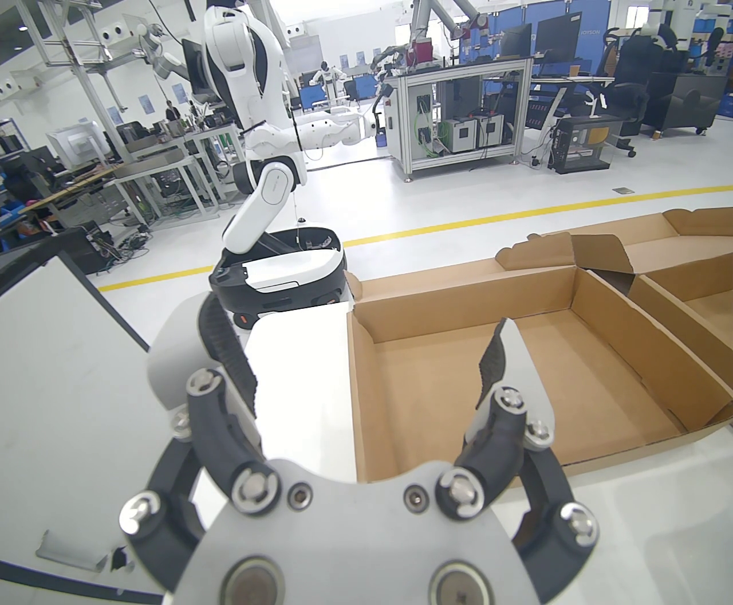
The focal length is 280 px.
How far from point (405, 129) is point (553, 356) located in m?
2.97

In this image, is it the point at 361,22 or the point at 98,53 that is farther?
the point at 361,22

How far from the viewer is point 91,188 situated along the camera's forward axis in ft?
9.49

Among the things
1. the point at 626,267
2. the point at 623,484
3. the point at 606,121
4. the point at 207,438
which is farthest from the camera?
the point at 606,121

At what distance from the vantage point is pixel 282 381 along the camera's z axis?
38.7 centimetres

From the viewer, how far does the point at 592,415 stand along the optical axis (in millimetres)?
268

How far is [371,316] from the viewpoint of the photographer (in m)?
0.39

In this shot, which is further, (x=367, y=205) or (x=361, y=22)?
(x=361, y=22)

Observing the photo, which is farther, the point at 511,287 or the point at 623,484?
the point at 511,287

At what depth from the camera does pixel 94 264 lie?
2.60m

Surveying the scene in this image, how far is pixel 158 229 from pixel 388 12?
4.74m

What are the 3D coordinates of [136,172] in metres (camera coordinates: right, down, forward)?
(-2.526, -1.525, 2.966)

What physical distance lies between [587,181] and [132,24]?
5.09 m

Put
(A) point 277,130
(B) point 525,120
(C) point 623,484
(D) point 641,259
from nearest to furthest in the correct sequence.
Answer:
1. (C) point 623,484
2. (D) point 641,259
3. (A) point 277,130
4. (B) point 525,120

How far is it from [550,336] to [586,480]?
17.8cm

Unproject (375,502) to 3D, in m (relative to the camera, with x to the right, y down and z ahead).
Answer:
(0.004, 0.041, 0.057)

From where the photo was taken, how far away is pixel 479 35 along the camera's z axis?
2500 millimetres

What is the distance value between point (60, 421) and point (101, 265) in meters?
3.21

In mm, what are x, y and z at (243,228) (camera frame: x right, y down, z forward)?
(-551, -376, 1312)

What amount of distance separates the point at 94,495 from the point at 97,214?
4.22m

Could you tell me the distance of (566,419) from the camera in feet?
0.89

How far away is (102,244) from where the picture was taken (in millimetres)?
2633

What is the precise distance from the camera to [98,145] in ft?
9.99
